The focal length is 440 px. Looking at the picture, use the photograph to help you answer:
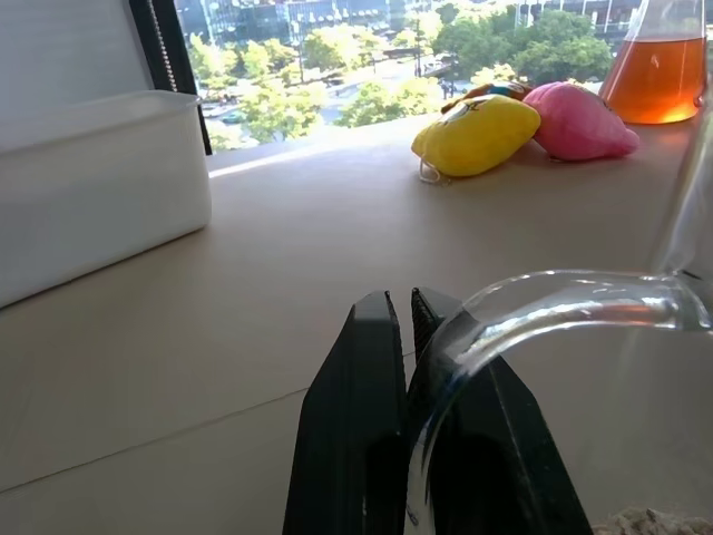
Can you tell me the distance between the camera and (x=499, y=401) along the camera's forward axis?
6.5cm

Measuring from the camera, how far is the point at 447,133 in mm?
379

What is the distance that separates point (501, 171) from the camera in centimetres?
39.3

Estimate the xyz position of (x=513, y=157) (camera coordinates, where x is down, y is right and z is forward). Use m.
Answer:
(-0.106, 0.151, 0.426)

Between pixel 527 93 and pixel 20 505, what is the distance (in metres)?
0.466

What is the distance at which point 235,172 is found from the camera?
0.471 m

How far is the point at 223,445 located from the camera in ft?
0.526

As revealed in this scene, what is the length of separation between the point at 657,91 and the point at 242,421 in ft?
1.665

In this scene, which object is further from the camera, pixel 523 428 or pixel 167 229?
pixel 167 229

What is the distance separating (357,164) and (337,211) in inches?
4.64

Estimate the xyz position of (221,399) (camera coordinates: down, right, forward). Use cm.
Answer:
(5.4, -5.6, 18.1)

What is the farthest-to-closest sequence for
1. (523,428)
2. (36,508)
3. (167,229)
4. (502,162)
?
1. (502,162)
2. (167,229)
3. (36,508)
4. (523,428)

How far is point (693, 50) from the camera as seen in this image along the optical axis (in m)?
0.430

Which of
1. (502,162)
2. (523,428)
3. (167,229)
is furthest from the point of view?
(502,162)

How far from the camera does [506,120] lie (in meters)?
0.373

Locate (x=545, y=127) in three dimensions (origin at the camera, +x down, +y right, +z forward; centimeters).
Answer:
(-12.3, 16.5, 38.5)

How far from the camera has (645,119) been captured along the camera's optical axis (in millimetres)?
464

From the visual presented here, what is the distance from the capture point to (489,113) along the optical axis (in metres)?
0.375

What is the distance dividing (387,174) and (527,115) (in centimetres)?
13.1

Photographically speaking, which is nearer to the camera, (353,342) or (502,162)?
(353,342)

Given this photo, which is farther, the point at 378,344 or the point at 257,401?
the point at 257,401

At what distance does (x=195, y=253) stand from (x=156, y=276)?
0.111 ft

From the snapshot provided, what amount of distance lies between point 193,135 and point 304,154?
0.221 meters
